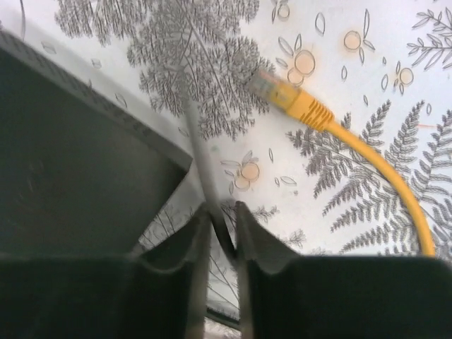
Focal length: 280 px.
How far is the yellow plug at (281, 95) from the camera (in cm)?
13.5
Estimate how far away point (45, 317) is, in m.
0.030
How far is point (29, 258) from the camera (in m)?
0.035
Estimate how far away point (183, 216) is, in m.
0.155
